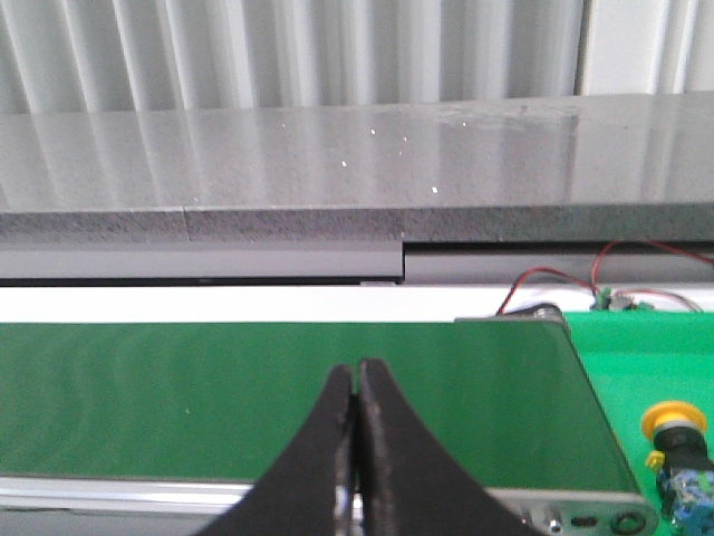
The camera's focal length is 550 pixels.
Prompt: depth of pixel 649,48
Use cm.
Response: 98.3 centimeters

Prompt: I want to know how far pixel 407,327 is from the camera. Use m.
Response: 0.390 meters

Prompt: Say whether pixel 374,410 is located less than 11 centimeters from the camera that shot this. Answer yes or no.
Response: yes

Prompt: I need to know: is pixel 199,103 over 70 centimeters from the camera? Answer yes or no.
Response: yes

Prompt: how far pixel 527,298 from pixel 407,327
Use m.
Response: 0.211 meters

